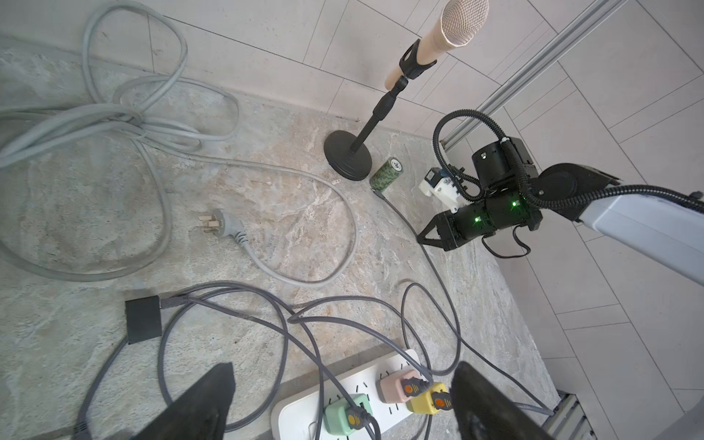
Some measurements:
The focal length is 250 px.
(1) If air were blown at the beige microphone from the photo's middle outward, which way would the beige microphone be pushed, left or right?
Options: right | left
Solution: right
(2) If the robot was trying to centre the beige microphone, did its aim overshoot to the right?
Options: no | yes
Solution: no
